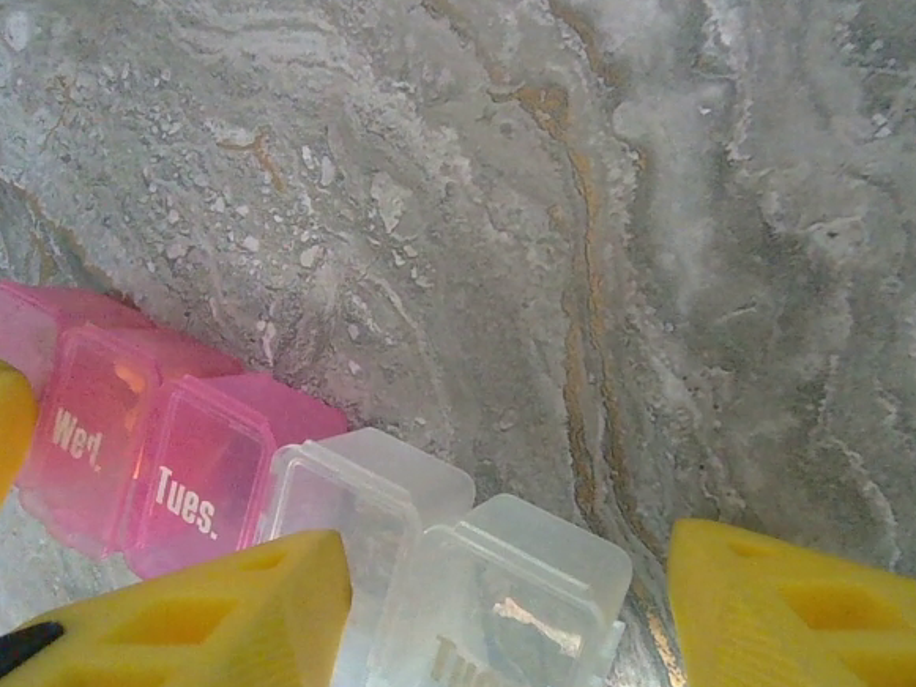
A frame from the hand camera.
> Along the direction of approach, how far does the cap at [216, 429] lie ahead of the tips, in m?
0.018 m
> Work out whether, in its camera frame, the gripper shifts up or down to point straight at the cap at [216, 429].
Up
> how much left or right till im lined up with the cap at [216, 429]
Report lengths in m.
Left 0.050 m
